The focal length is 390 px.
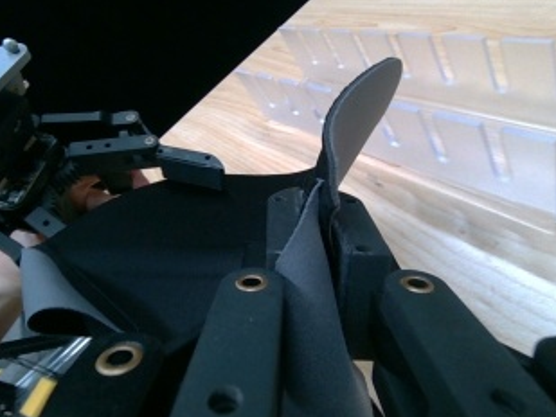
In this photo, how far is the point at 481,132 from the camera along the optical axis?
7.81 inches

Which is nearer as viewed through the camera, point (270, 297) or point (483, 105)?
point (270, 297)

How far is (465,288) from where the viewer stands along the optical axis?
22.1cm

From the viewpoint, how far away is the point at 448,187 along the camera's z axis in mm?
263

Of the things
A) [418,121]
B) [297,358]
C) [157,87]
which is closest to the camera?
[297,358]

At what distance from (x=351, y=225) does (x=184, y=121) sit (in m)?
0.47

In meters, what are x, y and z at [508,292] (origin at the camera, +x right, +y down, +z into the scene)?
(0.124, 0.045, 0.209)

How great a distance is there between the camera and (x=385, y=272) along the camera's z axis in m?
0.08

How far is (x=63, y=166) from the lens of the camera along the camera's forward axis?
0.20m

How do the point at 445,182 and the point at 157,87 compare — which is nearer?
the point at 445,182

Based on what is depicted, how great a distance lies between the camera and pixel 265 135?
0.41m

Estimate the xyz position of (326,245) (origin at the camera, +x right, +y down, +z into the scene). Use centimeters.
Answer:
(1.2, 0.9, 9.6)

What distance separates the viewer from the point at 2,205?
17.5 cm

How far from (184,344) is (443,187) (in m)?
0.24

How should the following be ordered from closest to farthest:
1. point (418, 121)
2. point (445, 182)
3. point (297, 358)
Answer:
point (297, 358) → point (418, 121) → point (445, 182)

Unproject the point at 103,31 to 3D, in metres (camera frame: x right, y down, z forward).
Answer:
(-0.392, -0.398, 0.874)

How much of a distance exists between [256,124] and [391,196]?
20.2 cm

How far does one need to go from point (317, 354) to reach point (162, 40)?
3.306 ft

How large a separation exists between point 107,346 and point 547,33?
1.231 feet

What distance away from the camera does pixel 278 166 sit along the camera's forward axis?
37.0 cm

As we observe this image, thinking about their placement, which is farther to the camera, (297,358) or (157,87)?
(157,87)

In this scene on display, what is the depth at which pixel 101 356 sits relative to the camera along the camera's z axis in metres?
0.06

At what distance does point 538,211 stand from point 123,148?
0.746 feet
